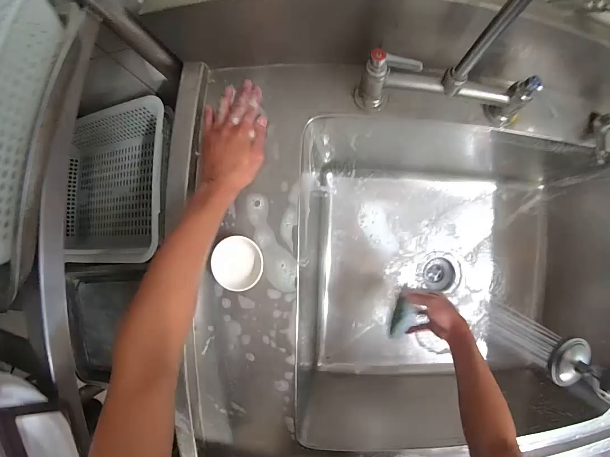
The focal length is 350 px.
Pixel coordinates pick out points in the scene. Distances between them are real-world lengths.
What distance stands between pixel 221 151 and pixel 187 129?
7.6 cm

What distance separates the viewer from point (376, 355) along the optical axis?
81.4cm

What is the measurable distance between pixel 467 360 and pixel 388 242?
39.2 cm

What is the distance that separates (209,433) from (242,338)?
0.619ft

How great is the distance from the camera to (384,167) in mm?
838

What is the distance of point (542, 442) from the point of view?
44.0 centimetres

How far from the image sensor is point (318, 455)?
1.985ft

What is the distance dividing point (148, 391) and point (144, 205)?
1.733 feet

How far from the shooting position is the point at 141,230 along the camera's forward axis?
2.288 feet

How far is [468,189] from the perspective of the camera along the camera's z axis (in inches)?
32.23

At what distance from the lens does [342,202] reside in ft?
2.766

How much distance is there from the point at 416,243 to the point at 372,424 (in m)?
0.500

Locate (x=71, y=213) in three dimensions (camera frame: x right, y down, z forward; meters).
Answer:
(-0.570, -0.041, 0.699)

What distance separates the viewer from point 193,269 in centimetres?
36.5

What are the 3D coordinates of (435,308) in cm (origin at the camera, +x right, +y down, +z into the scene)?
(23.4, 14.4, 57.9)

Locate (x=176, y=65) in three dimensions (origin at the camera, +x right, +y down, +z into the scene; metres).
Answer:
(-0.206, -0.256, 0.475)

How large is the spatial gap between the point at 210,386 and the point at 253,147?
0.367 meters

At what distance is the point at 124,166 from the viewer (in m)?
0.691
